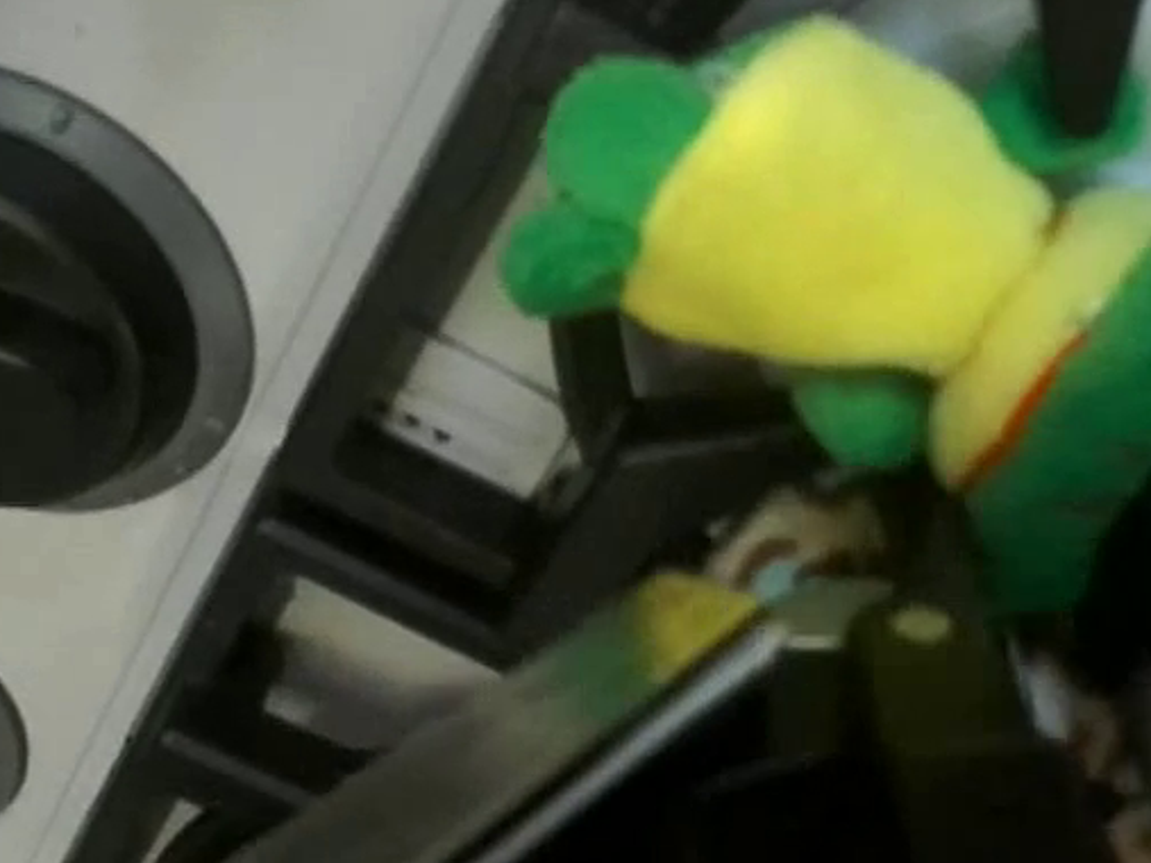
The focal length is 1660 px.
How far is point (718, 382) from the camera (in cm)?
17.6
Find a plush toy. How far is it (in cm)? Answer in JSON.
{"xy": [811, 212], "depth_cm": 13.5}
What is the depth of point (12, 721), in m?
0.224
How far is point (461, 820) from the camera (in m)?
0.102
